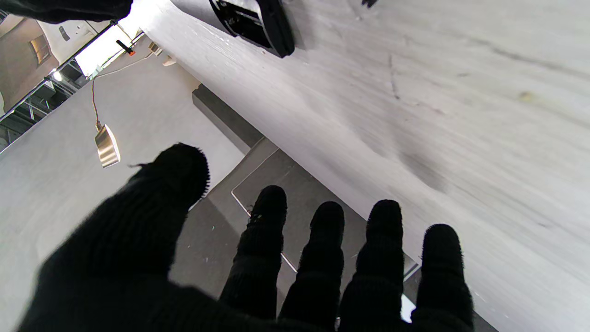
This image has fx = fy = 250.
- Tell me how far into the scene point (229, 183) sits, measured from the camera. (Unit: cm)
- I'd estimate 55.1 centimetres.
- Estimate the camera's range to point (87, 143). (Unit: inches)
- Its depth is about 29.1 inches.
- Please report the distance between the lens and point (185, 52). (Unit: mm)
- About 455 millimetres from the camera.
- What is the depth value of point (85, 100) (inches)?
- That's 32.0 inches.
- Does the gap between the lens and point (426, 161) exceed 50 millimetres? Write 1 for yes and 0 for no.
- 1
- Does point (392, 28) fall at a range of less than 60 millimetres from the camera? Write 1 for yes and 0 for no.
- 0
